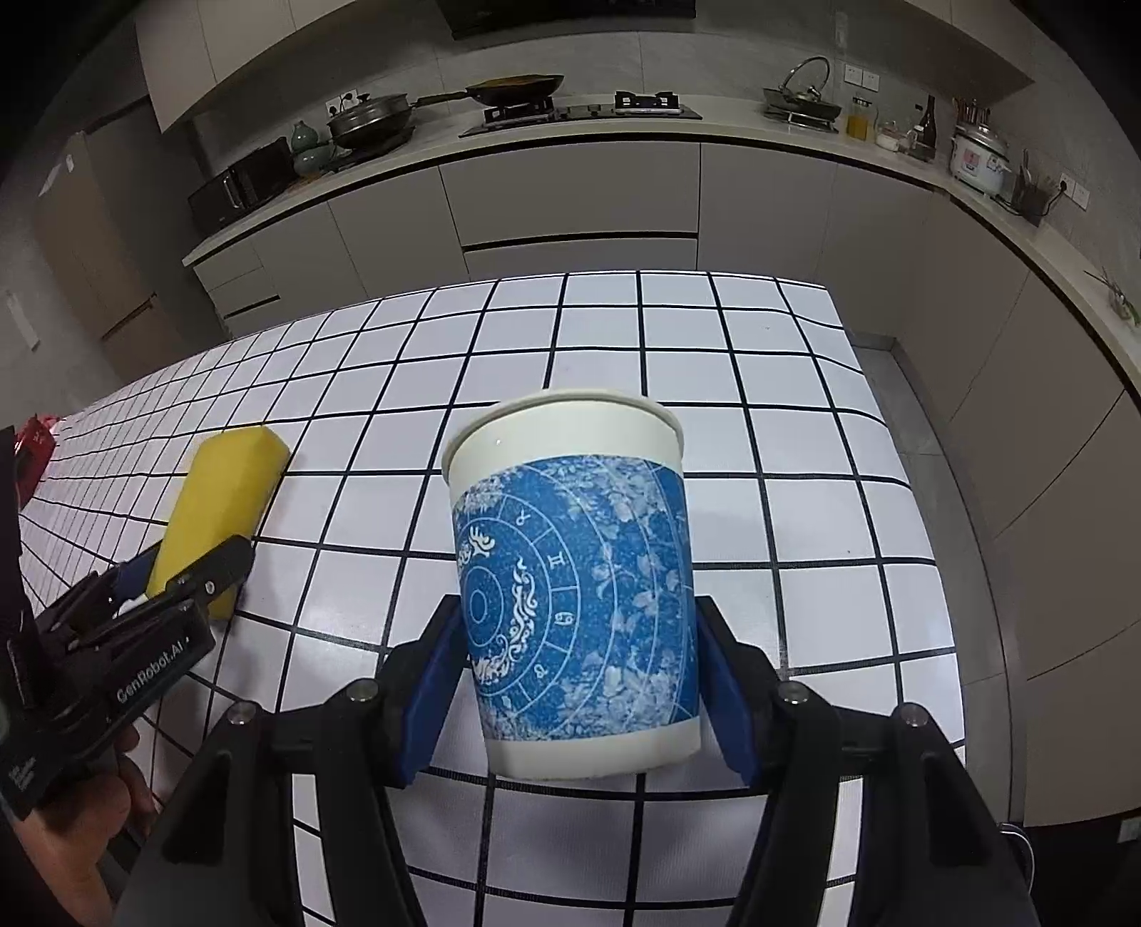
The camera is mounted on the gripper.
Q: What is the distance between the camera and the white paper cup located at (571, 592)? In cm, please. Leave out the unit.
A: 8.5
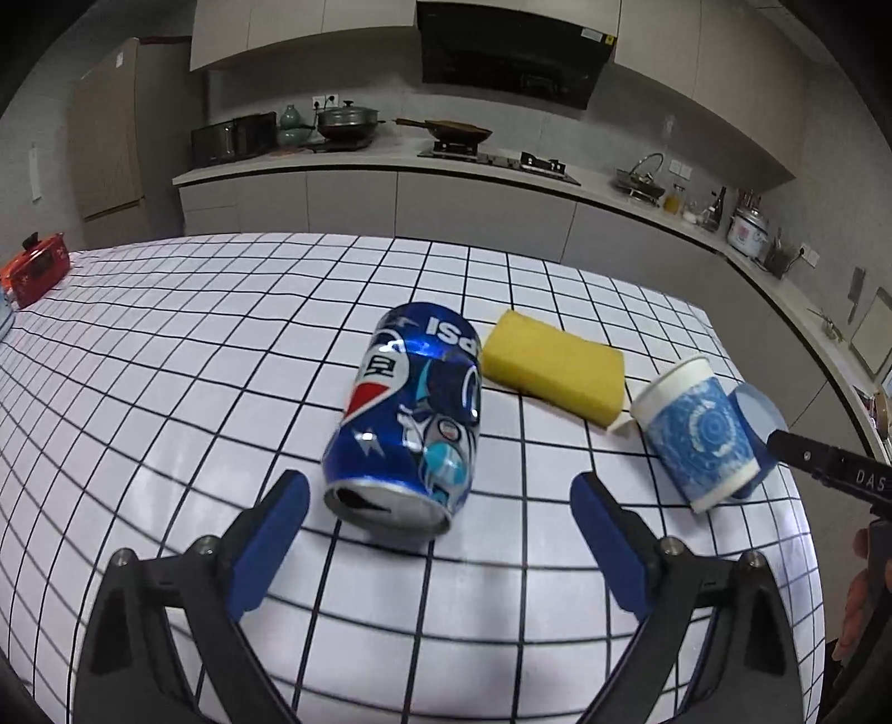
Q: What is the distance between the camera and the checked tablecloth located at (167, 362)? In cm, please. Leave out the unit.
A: 21.4
